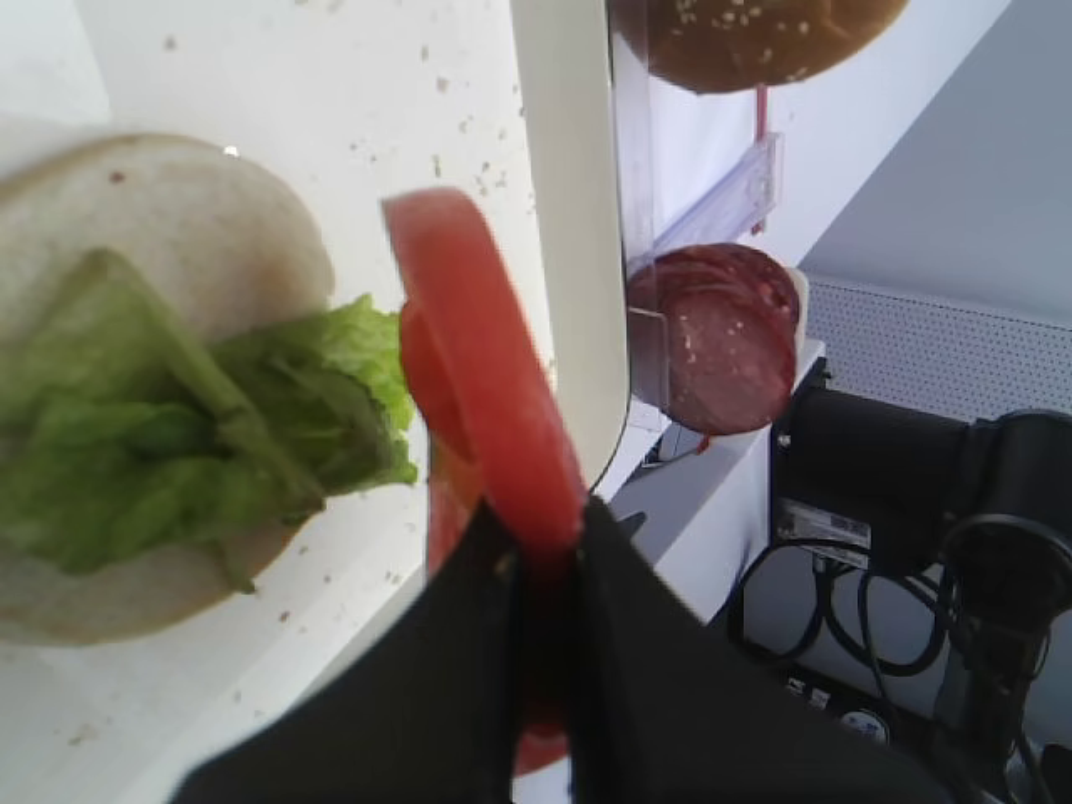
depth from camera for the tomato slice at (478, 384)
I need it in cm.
About 9.5 centimetres.
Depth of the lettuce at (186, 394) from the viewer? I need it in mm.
About 132 millimetres.
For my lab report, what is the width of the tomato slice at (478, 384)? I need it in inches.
About 0.4 inches.
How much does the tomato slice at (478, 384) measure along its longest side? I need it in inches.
About 2.0 inches.
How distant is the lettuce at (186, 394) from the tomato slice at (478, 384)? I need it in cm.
About 6.2 centimetres.
